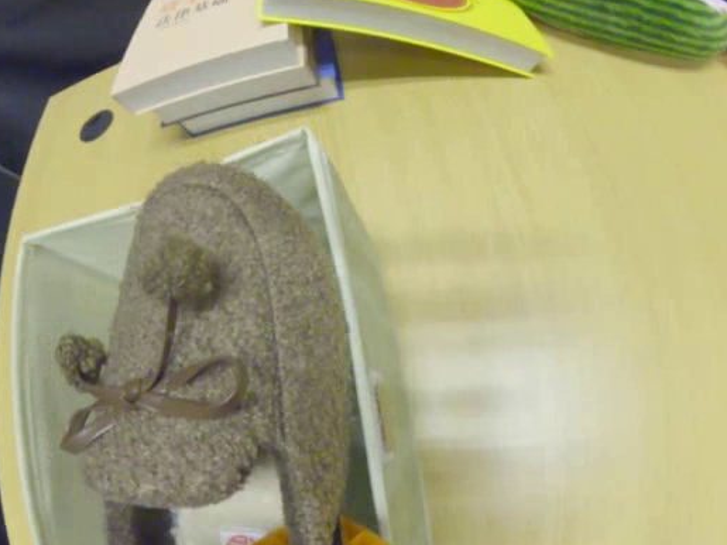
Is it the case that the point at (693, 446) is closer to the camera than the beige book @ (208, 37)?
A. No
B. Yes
B.
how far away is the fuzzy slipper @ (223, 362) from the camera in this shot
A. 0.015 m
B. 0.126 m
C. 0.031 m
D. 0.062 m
B.
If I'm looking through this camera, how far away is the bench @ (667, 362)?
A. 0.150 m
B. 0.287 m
B.
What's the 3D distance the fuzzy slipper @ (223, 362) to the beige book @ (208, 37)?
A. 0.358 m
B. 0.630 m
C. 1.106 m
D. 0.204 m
A.
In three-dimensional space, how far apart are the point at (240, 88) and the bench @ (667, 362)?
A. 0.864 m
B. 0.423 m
B.
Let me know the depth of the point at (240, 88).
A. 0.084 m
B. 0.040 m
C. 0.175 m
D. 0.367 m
D.
